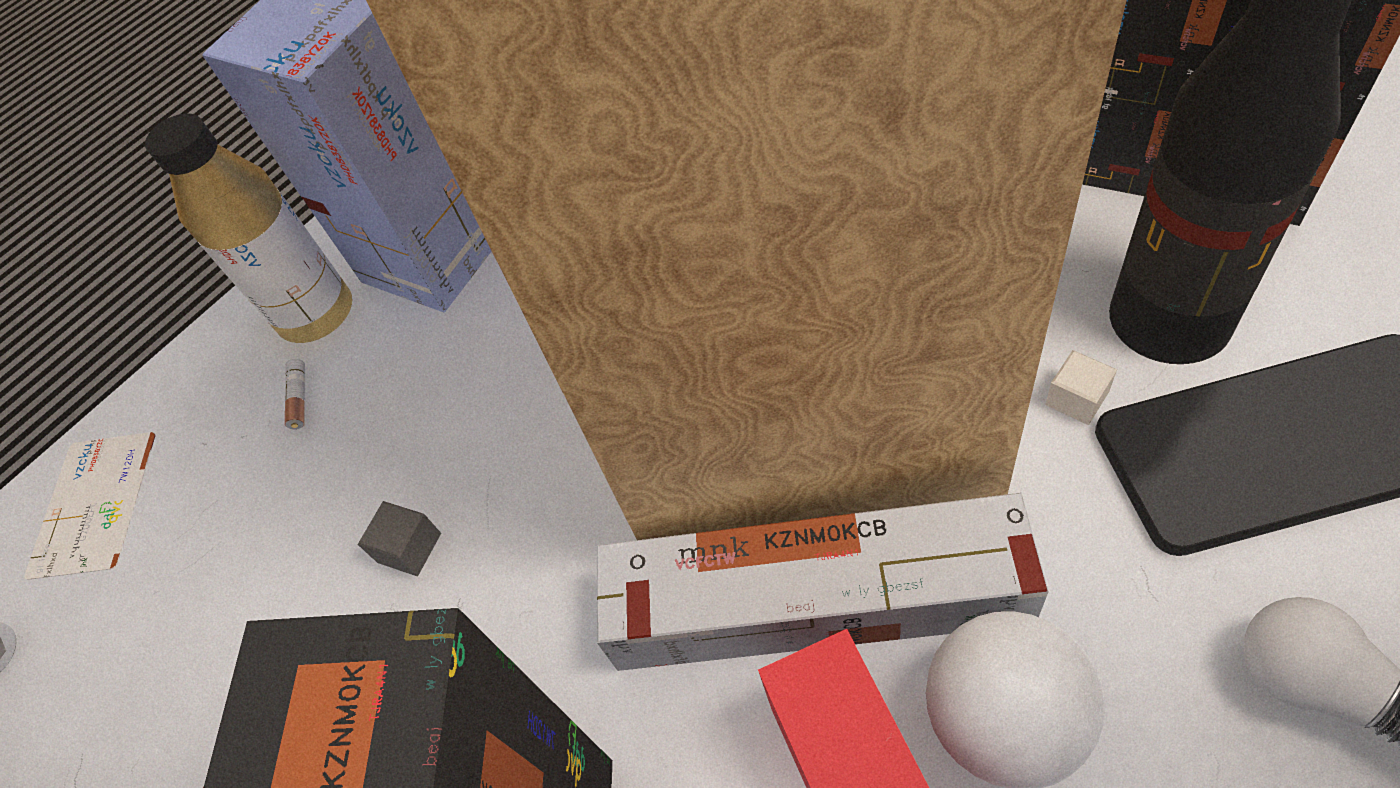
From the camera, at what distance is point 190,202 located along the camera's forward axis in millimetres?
497

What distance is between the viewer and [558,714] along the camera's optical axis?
13.84 inches

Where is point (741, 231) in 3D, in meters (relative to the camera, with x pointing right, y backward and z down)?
(0.012, -0.286, -0.048)

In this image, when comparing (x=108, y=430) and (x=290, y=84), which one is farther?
(x=108, y=430)

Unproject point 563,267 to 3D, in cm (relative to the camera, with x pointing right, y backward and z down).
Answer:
(-4.1, -28.8, -3.8)

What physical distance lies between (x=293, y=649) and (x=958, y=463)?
0.915 feet

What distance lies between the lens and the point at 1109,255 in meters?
0.530

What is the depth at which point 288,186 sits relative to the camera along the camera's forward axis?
6.035 ft

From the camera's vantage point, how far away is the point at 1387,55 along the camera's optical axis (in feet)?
1.408

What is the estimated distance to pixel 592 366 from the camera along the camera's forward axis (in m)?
0.330

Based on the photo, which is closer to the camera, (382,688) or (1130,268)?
(382,688)

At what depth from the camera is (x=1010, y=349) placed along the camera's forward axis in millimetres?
357

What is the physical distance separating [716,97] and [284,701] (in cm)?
19.6

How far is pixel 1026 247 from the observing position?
31.0 centimetres

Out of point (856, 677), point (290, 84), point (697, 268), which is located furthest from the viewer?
point (290, 84)

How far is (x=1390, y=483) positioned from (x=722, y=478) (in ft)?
0.977

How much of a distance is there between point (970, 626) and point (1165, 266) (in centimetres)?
19.3
